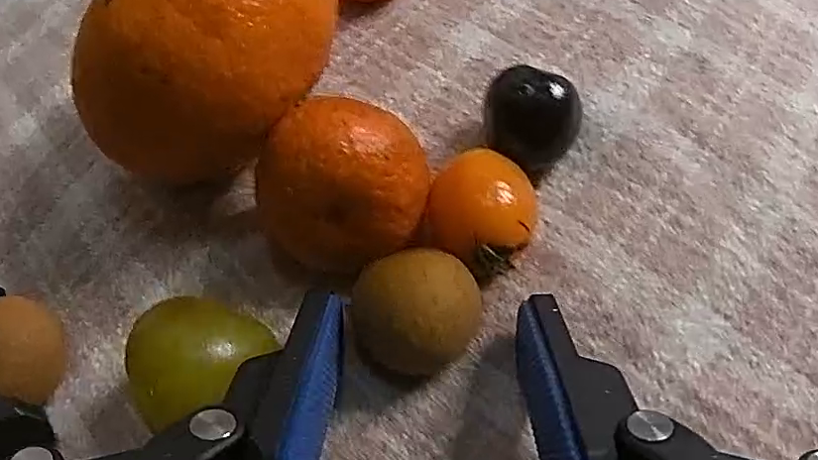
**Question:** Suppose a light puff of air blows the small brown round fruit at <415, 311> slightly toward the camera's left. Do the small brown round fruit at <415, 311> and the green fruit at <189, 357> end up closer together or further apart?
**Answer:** Closer together

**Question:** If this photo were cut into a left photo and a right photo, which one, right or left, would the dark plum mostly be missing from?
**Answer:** Left

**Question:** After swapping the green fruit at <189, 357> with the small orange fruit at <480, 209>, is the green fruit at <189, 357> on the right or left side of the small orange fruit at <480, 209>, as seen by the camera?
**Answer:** Right

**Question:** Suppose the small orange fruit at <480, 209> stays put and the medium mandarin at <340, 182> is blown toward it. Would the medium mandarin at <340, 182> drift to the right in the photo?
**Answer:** Yes

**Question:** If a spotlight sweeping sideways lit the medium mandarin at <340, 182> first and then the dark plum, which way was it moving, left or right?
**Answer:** Right

